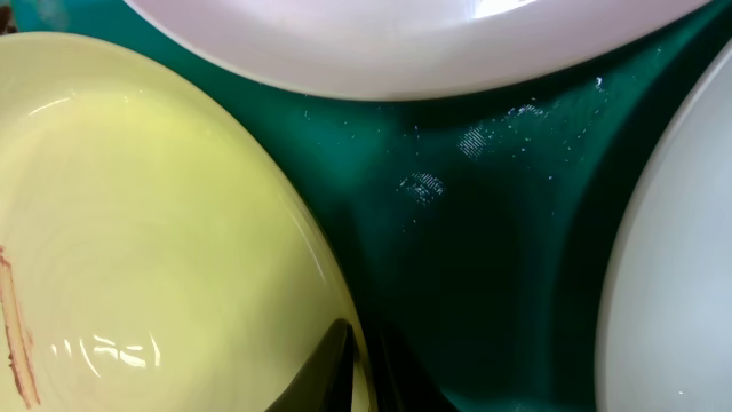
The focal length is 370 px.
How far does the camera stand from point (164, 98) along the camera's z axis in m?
0.11

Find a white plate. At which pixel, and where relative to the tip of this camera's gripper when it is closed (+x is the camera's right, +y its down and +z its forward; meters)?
[399,46], offset (0.009, -0.071, -0.009)

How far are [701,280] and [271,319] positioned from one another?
9.7cm

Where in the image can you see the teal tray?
[480, 229]

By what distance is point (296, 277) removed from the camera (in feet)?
0.33

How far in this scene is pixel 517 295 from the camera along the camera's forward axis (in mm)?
87

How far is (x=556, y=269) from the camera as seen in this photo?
8.4cm

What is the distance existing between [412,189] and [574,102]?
4.0cm

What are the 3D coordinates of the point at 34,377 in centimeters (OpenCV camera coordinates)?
(-11.5, 6.0, 12.9)

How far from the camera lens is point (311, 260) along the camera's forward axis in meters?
0.10

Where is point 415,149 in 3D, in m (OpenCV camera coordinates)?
(0.013, -0.013, 0.091)

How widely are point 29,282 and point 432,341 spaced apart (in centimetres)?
13.8

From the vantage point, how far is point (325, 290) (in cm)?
9.8

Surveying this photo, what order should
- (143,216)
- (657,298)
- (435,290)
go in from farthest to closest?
(143,216), (435,290), (657,298)

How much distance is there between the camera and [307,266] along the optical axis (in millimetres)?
99

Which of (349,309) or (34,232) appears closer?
(349,309)

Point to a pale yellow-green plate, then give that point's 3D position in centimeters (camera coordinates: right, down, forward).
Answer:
[138, 229], at (-6.9, 0.8, 11.3)

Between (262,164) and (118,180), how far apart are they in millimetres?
51

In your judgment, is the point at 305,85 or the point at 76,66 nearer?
the point at 305,85

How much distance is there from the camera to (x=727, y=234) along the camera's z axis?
66 mm
